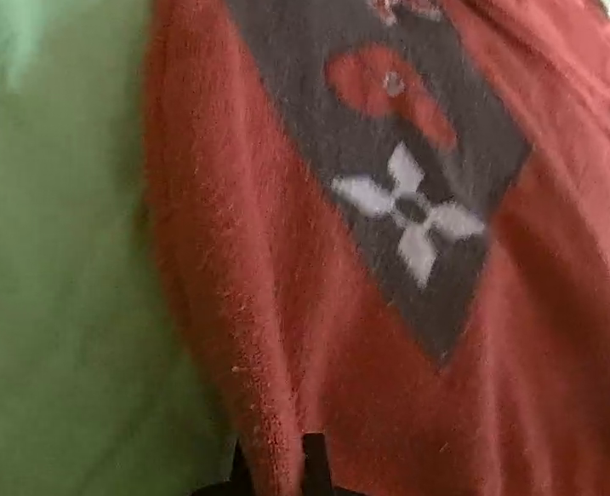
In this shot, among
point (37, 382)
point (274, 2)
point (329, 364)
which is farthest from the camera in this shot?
point (274, 2)

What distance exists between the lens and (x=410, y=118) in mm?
217

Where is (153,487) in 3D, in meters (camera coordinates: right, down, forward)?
(-0.038, 0.060, 0.119)

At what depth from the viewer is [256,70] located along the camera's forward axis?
18.0cm

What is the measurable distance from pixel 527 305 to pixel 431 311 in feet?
0.220

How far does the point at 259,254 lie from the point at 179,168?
3.3cm

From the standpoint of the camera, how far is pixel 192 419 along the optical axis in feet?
0.432

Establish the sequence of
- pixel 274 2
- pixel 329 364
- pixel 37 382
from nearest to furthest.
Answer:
pixel 37 382, pixel 329 364, pixel 274 2

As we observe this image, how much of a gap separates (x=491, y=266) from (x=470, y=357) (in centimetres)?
4.7

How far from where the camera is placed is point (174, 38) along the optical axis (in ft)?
0.537

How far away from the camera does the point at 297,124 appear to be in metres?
0.182

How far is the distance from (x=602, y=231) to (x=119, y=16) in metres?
0.291

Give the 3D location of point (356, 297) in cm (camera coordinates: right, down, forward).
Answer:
(1.6, 1.5, 16.3)

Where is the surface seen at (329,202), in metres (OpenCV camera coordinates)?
(0.008, -0.015, 0.176)

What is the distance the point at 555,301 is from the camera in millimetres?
225

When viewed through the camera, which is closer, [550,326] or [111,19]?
[111,19]

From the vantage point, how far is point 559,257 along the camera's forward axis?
23.2cm

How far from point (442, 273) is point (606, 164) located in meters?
0.245

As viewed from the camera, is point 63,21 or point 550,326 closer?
point 63,21

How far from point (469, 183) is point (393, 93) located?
0.166 ft

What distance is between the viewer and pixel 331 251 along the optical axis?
166 millimetres

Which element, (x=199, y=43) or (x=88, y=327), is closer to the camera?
(x=88, y=327)

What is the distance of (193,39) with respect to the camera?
0.164 m
